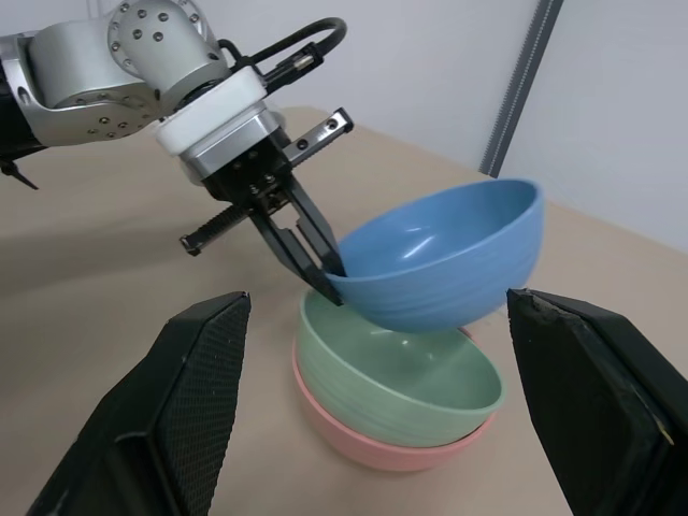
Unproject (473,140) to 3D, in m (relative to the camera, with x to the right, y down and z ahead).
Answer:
(0.292, -0.252, 0.914)

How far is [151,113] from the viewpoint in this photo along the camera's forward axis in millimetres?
264

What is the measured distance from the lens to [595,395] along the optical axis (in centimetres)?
6.5

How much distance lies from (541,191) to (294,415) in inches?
7.62

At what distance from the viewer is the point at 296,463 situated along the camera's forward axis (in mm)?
239

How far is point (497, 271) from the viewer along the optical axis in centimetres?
19.7

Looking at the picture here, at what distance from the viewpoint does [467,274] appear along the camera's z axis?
195mm

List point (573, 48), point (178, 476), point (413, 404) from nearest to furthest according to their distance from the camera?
point (178, 476)
point (413, 404)
point (573, 48)

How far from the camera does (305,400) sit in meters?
0.237

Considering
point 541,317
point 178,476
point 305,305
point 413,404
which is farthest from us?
point 305,305

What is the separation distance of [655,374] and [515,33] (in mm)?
958

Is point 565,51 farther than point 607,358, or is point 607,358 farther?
point 565,51

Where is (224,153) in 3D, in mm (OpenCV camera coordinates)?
(-57, -52, 213)

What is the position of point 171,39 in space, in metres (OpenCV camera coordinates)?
(-0.090, -0.118, 0.228)

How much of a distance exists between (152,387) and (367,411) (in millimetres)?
165

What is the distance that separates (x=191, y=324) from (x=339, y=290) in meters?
0.172

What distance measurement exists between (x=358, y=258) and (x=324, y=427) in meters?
0.117

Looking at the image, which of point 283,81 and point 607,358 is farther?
point 283,81

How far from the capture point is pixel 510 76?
2.826ft

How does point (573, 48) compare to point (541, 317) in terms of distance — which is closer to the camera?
point (541, 317)

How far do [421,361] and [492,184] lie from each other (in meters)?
0.131

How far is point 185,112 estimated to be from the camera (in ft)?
0.686

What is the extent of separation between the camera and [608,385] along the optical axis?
0.203 feet
